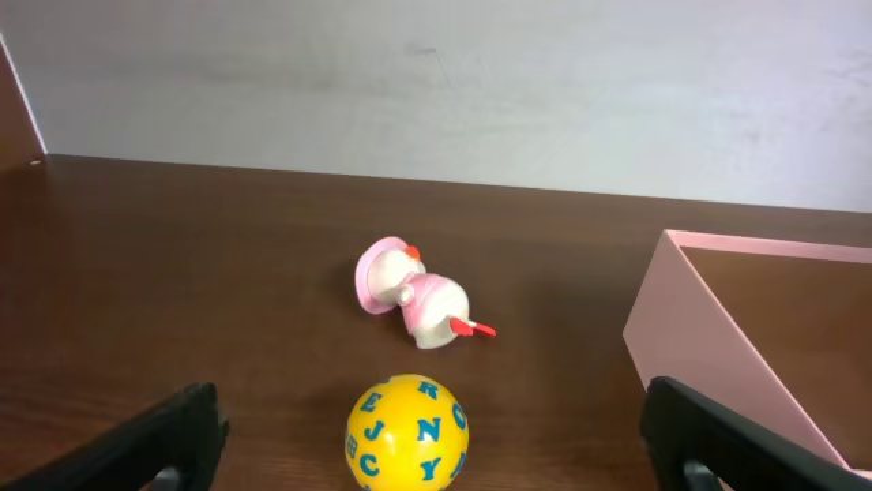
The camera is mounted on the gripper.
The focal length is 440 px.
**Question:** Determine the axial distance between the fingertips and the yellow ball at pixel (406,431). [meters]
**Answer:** In the gripper's forward direction, the gap from the tips to the yellow ball at pixel (406,431) measures 0.088 meters.

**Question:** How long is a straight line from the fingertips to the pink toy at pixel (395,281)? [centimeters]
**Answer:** The pink toy at pixel (395,281) is located 25.6 centimeters from the end effector's fingertips.

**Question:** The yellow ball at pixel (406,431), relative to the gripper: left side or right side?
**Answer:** To bring the tool in line with the yellow ball at pixel (406,431), nudge it left.

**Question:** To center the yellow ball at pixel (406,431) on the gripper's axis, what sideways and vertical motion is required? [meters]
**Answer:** To center the yellow ball at pixel (406,431) on the tool axis, the gripper moves 0.015 meters to the left and 0.109 meters down.

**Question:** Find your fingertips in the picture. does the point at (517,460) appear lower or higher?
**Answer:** In the picture, the point at (517,460) appears lower than the fingertips.

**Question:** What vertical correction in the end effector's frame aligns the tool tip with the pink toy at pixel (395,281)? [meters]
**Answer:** For the arm to point straight at the pink toy at pixel (395,281), its up/down shift in the tool frame is 0.106 meters down.

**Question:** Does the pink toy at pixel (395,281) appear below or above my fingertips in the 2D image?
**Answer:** The pink toy at pixel (395,281) appears above the fingertips in the 2D image.

